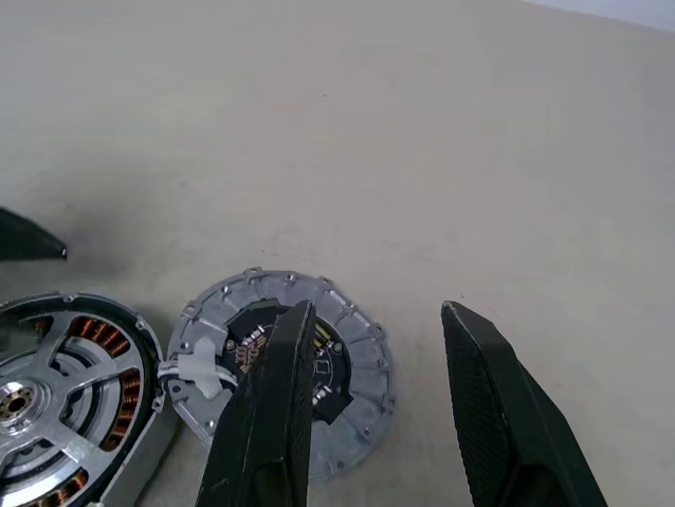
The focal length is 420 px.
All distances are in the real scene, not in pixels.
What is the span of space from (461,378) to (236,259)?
0.15 metres

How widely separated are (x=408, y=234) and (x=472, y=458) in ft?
0.52

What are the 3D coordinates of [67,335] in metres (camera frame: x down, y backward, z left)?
(0.030, -0.151, 0.099)

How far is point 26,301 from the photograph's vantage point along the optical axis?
15.5cm

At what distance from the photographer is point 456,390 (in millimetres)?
88

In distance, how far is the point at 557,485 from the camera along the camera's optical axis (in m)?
0.06

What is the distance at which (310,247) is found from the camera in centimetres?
21.7

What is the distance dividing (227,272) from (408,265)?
8.9 cm

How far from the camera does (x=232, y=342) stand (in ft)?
0.49

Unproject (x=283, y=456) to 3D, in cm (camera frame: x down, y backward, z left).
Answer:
(2.8, -5.8, 0.8)

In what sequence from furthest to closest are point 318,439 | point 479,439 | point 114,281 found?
point 114,281, point 318,439, point 479,439

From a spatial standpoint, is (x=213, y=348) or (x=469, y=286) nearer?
(x=213, y=348)

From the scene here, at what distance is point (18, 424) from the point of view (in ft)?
0.42

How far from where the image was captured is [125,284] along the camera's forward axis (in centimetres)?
19.2

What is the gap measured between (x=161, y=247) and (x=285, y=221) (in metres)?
0.06

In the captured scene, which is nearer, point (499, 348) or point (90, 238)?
point (499, 348)

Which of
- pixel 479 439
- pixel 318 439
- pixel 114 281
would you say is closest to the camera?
pixel 479 439

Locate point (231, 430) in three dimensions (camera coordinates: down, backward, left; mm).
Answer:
(27, -63, 16)

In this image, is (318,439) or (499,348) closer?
(499,348)

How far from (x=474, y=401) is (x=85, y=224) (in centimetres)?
20.8

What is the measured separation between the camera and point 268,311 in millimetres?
156

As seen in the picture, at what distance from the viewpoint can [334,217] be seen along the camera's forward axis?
0.23m

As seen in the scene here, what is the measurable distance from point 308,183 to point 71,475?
0.575ft
